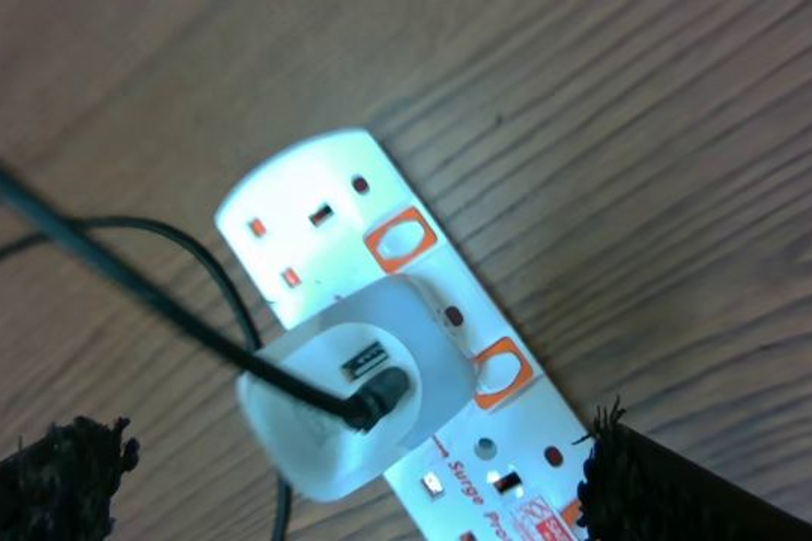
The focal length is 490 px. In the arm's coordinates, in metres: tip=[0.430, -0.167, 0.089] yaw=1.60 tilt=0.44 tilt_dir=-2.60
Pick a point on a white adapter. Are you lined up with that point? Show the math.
White adapter: at (331, 414)
Where the gripper would land: (371, 423)
Error right in the image ≈ -0.006 m
Error up in the image ≈ 0.004 m
Image right, in the arm's axes = (cos(yaw), sin(yaw)) = (cos(1.60), sin(1.60)) = (-0.029, 1.000)
Image up, in the arm's axes = (-sin(yaw), cos(yaw)) = (-1.000, -0.029)
Move = error right * image right + error up * image up = -0.006 * (-0.029, 1.000) + 0.004 * (-1.000, -0.029) = (-0.004, -0.006) m
Target = tip + move = (0.430, -0.167) + (-0.004, -0.006) = (0.426, -0.173) m
Distance to move = sqrt((-0.004)^2 + (-0.006)^2) = 0.007 m
Lined up (within 0.02 m)? 0.007 < 0.02, so yes
